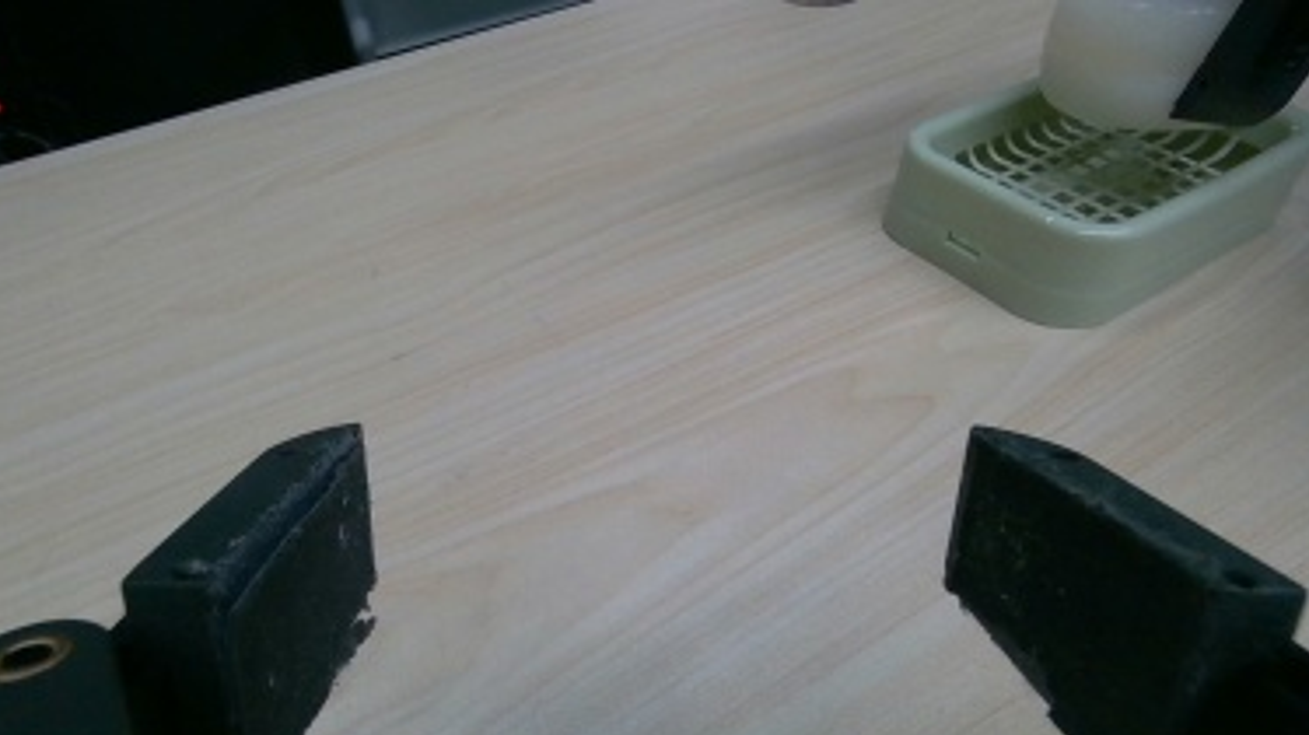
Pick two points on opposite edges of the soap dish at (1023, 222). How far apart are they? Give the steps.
Physical size ≈ 12.6 cm
Opposite edges: (893, 191), (1270, 226)
Size in pixels = √((1270 − 893)² + (226 − 191)²) = 379 px
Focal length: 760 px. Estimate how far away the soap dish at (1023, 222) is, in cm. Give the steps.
Depth = focal length × physical size / size in pixels = 760 × 12.6 / 379 = 25.3 cm
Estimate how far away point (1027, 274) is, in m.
0.236
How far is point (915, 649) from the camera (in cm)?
17.2
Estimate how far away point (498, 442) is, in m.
0.225
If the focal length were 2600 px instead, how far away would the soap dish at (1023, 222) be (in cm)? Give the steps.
Depth = focal length × physical size / size in pixels = 2600 × 12.6 / 379 = 86.4 cm
